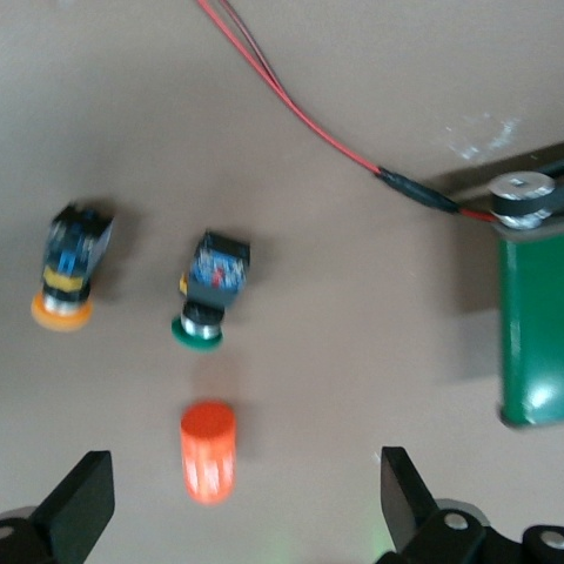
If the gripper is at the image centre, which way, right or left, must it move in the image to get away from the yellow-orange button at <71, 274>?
right
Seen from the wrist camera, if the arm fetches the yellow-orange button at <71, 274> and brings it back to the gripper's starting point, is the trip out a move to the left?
yes
